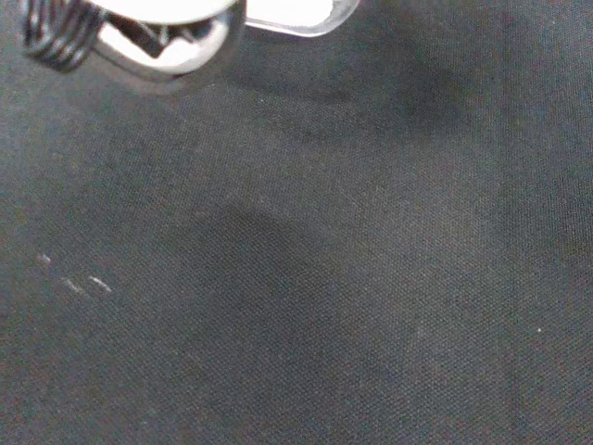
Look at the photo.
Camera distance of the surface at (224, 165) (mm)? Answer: 152 millimeters
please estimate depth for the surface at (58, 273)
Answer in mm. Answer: 137 millimeters
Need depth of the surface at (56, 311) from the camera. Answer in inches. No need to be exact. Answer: 5 inches
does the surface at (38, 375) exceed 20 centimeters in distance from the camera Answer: no
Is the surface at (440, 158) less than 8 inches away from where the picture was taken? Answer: yes
